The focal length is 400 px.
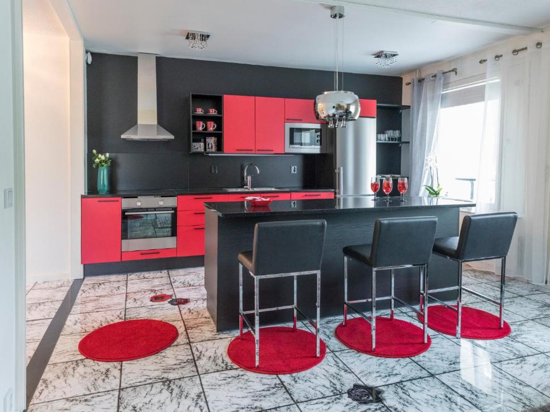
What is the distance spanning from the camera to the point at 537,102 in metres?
4.25

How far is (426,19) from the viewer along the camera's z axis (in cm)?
400

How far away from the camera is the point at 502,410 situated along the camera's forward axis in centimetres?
212

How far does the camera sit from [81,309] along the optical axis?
3.62 meters

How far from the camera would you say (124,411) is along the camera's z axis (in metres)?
2.10

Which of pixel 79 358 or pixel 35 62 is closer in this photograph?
pixel 79 358

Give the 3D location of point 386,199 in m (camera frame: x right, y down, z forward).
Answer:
(1.02, -0.06, 3.70)

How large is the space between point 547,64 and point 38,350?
5.26 m

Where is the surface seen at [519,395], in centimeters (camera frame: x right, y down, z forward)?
(136, 106, 226)

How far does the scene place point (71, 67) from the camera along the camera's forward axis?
4.49 m

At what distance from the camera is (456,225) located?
3.80 m

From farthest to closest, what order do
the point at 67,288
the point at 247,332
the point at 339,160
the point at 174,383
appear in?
the point at 339,160 → the point at 67,288 → the point at 247,332 → the point at 174,383

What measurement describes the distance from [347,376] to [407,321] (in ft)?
3.58

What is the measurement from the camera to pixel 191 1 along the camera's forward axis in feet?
11.8

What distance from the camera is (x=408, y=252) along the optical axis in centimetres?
276

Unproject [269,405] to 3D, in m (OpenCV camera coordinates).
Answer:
(-0.03, 1.07, 2.16)

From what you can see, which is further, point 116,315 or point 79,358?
point 116,315

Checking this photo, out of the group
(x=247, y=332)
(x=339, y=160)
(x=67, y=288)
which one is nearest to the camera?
(x=247, y=332)

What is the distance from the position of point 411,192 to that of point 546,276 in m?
2.16

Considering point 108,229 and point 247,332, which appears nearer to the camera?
point 247,332

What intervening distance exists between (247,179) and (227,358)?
338 cm

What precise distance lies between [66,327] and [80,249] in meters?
1.58

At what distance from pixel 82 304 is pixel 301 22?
350cm
